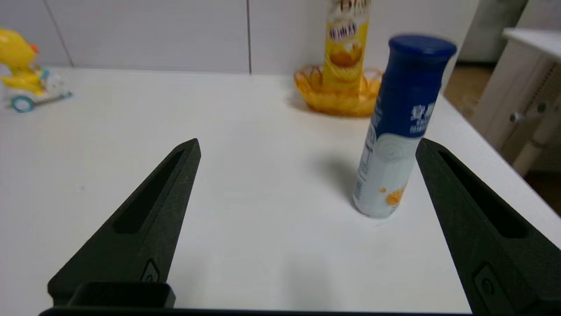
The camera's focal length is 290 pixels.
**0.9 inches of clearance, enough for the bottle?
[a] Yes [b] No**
[b]

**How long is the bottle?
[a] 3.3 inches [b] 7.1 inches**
[b]

